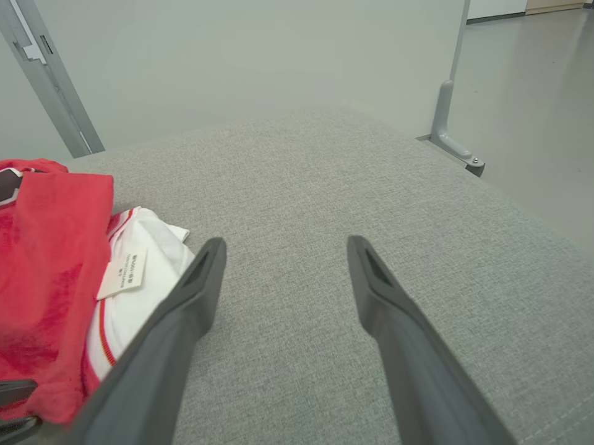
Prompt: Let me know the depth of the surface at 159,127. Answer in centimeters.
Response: Estimated at 62.0cm.

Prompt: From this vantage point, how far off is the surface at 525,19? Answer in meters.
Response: 2.978m or so.

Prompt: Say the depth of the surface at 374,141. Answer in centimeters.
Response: The camera is 35.6cm from the surface at 374,141.

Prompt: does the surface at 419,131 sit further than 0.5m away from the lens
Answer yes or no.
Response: Yes.

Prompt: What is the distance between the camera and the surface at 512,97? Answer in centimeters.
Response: About 175.9cm from the camera.

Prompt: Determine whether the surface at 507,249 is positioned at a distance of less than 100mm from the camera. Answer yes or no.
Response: No.

